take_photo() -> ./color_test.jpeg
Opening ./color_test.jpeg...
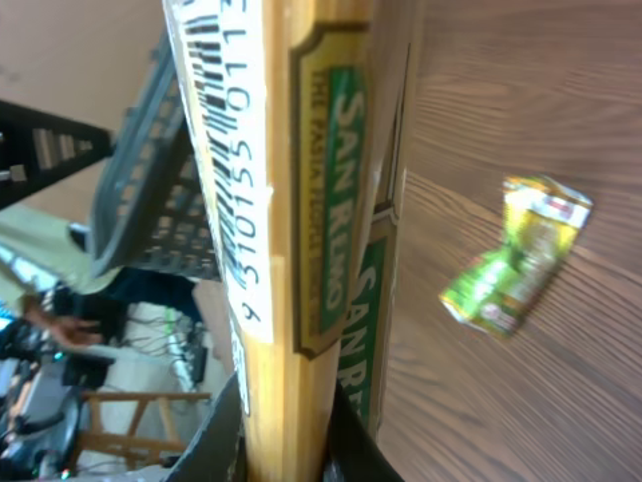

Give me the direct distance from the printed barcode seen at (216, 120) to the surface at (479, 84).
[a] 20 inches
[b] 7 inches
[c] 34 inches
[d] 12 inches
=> a
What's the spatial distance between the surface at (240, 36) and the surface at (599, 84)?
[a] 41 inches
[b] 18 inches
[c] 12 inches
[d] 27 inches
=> b
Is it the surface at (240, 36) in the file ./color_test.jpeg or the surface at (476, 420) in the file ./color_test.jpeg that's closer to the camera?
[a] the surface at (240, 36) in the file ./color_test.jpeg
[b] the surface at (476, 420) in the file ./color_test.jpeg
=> a
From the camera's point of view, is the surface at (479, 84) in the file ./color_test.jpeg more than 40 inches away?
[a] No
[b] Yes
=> a
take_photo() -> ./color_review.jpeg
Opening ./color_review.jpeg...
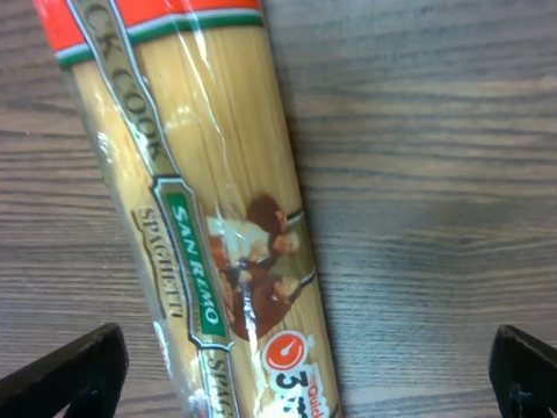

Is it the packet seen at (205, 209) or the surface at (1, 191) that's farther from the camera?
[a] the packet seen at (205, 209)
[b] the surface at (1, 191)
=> b
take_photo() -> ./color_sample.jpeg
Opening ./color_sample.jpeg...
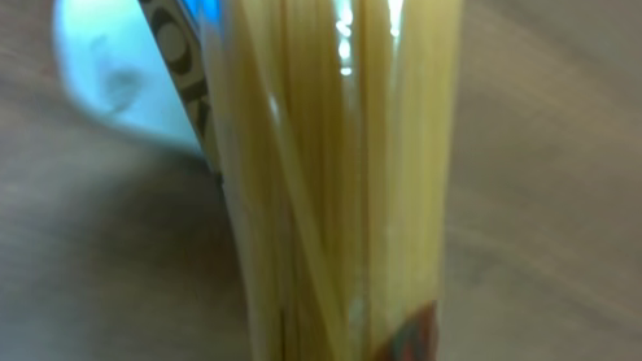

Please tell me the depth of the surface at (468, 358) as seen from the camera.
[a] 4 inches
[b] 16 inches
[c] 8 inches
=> c
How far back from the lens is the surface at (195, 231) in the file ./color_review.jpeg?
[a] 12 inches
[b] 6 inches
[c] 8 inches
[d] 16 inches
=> b
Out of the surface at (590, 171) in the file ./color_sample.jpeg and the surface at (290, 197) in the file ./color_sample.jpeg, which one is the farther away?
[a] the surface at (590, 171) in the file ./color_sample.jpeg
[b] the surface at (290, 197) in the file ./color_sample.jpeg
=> a
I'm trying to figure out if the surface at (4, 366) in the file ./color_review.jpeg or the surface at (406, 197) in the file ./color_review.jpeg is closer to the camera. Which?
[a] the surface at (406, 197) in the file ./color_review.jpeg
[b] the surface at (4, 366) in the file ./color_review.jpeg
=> a
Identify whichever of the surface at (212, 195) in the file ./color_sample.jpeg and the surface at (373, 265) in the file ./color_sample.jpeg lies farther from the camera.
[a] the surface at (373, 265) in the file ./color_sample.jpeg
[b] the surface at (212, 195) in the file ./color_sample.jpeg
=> b
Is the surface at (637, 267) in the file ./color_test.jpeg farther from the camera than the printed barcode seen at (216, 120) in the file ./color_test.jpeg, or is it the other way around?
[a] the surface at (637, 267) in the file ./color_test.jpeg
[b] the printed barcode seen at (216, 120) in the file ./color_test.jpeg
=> a
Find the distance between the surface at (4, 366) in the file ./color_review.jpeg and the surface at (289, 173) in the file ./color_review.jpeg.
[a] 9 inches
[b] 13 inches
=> a
